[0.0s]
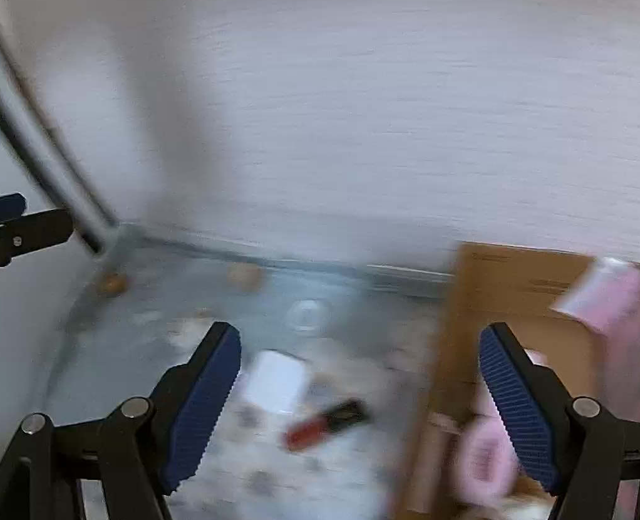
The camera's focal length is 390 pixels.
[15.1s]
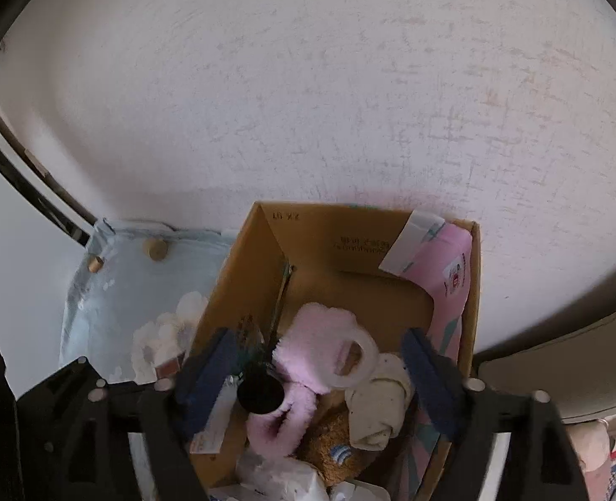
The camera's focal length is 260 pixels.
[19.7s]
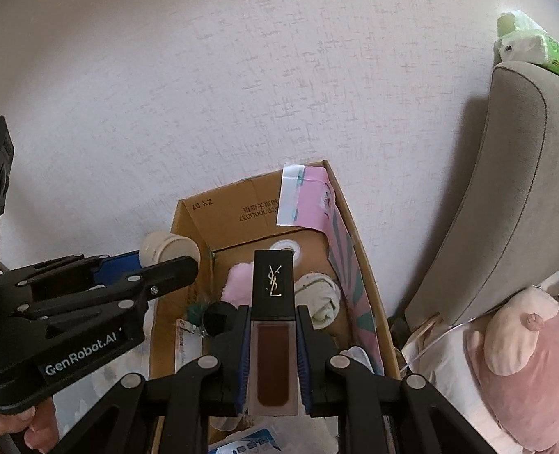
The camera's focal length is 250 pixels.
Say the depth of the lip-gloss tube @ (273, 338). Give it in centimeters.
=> 10.2cm.
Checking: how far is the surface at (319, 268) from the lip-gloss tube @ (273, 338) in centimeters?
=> 17.1cm.
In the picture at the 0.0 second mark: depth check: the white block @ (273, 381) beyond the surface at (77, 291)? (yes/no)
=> No.
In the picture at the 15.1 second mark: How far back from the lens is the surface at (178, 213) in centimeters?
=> 31.2cm.
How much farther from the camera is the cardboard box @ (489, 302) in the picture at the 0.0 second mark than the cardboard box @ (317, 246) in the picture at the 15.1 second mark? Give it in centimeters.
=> 9.1cm.
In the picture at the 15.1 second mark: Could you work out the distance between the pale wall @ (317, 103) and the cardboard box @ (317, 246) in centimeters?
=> 13.6cm.
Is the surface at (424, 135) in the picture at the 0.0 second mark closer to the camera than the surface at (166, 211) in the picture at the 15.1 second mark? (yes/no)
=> Yes.
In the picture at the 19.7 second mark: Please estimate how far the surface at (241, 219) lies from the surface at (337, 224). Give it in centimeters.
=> 12.1cm.
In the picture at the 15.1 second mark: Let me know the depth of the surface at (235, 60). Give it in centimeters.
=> 11.0cm.
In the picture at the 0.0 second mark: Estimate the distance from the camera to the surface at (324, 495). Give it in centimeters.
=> 28.4cm.
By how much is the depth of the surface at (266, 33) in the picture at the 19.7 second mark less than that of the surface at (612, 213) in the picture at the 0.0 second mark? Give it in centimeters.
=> 5.5cm.
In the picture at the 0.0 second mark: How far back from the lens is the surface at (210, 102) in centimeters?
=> 28.0cm.
